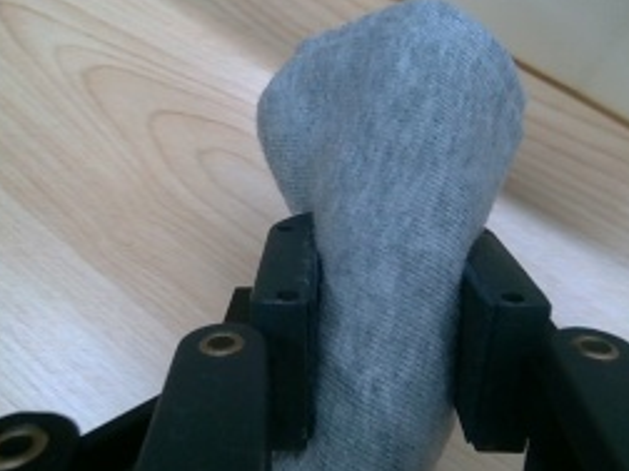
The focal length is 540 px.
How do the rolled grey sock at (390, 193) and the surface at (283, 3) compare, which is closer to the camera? the rolled grey sock at (390, 193)
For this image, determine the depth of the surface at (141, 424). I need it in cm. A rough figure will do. 7 cm
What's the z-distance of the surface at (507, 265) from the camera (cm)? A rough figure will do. 8 cm
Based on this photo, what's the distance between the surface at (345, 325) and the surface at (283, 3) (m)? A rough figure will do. 0.14 m
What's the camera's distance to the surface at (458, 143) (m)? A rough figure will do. 0.08 m
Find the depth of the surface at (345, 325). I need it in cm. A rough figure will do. 8 cm
